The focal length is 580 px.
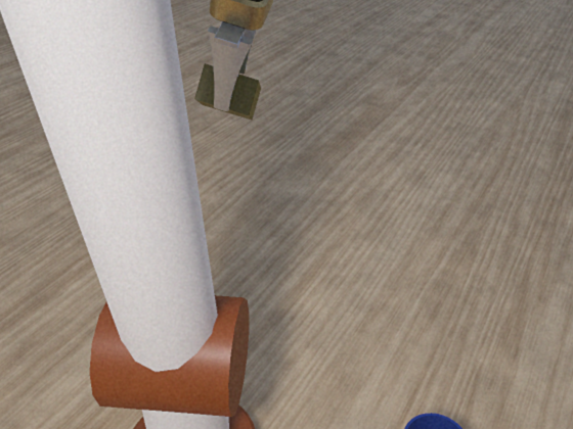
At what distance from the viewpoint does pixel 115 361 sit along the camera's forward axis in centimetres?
48.4

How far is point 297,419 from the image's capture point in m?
0.682

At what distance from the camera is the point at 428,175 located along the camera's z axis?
113.2 centimetres

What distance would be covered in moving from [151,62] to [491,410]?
594mm

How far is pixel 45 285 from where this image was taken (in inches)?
34.19

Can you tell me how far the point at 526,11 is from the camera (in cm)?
204.3

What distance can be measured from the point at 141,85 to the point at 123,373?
27.2 centimetres

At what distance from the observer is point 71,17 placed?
271 millimetres

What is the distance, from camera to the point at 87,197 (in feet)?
1.156

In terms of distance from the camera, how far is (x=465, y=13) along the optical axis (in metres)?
2.001

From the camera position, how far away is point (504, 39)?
5.894 feet

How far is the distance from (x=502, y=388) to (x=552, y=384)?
0.219 ft

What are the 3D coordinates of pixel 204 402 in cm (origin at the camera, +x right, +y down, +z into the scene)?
(-6.8, 15.8, 48.6)

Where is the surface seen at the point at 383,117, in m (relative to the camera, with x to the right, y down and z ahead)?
(0.224, -0.223, 1.332)

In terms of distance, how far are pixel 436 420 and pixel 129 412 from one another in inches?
14.07

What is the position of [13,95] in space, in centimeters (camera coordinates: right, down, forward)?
(-62.5, -27.4, 138.7)
